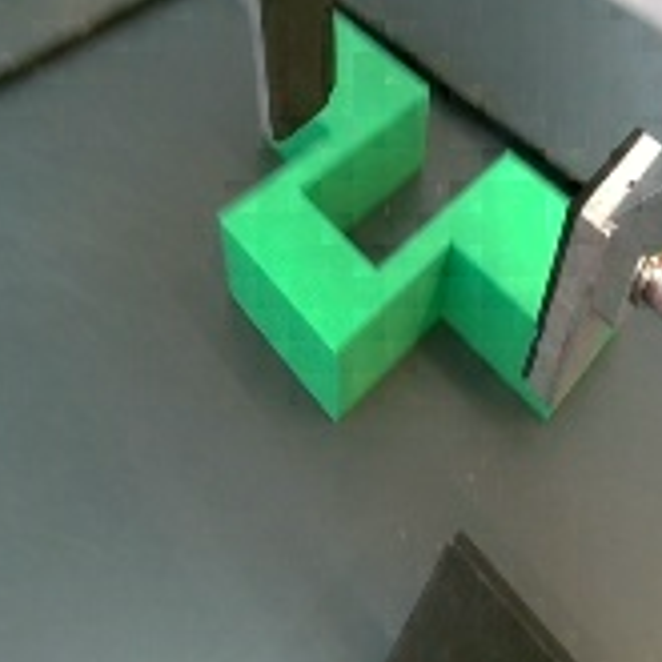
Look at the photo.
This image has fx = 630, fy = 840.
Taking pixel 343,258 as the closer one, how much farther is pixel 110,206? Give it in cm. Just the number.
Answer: 5.7
